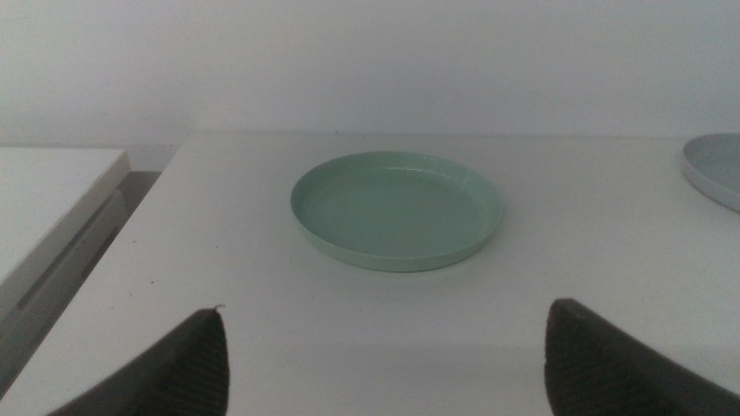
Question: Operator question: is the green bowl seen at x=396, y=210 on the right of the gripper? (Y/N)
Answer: Y

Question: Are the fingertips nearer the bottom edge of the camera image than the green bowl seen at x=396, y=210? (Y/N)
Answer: Y

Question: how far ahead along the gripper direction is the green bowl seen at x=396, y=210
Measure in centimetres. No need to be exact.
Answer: ~34 cm

